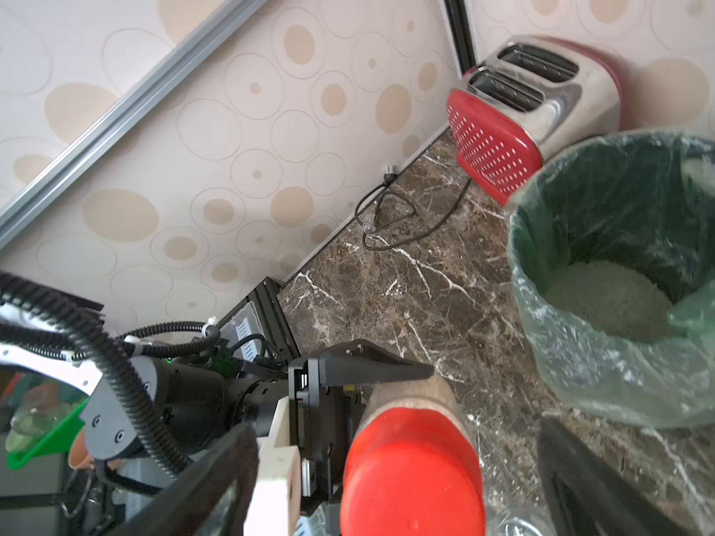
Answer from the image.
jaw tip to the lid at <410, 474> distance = 46 millimeters
